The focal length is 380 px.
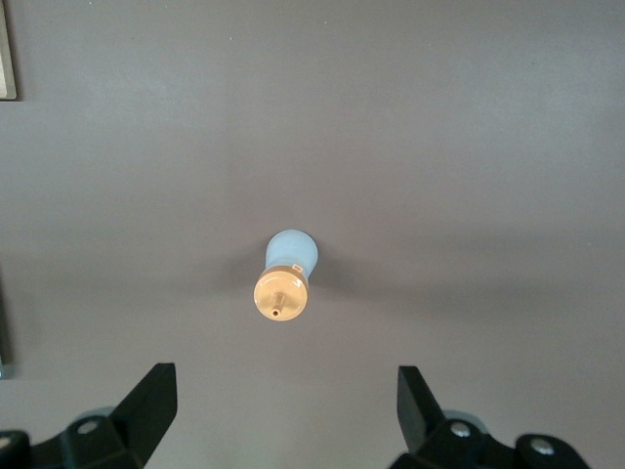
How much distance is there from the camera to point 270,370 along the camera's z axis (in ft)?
1.87

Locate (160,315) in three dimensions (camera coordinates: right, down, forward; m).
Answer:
(-0.226, 0.116, 0.551)

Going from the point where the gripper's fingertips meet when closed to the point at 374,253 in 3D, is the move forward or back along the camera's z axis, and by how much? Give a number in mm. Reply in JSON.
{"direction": "forward", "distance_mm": 361}

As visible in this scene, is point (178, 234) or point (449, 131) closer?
point (449, 131)

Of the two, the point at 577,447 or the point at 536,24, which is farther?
the point at 577,447

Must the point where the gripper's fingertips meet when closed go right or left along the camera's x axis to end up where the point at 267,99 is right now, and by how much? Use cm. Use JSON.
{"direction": "left", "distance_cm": 5.0}

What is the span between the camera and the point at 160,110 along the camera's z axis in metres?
0.49

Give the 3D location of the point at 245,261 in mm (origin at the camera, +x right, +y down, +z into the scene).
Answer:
(-97, 35, 530)

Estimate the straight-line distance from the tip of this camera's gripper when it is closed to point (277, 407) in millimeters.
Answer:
470

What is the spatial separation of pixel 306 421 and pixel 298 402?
0.04 metres

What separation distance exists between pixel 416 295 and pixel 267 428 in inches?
12.39

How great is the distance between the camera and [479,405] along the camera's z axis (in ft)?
1.89

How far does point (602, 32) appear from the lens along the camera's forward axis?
0.46m

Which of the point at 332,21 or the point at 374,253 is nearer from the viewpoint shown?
the point at 332,21

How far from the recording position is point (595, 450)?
0.59 meters

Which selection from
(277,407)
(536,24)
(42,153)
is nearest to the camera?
(536,24)

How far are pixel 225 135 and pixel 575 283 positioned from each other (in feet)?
1.73

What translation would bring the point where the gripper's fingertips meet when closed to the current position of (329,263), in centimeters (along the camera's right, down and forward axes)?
(3.1, -2.2, 36.5)

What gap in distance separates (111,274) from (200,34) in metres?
0.35

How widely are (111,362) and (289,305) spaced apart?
1.216ft

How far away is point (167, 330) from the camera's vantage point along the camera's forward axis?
1.825 ft

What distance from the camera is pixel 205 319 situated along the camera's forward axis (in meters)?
0.55

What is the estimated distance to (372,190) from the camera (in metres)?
0.51

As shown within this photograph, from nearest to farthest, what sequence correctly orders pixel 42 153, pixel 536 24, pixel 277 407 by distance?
1. pixel 536 24
2. pixel 42 153
3. pixel 277 407

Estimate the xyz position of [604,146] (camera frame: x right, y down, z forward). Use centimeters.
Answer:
(37.7, -11.7, 48.7)

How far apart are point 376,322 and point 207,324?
0.25m

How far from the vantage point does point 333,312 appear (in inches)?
21.48
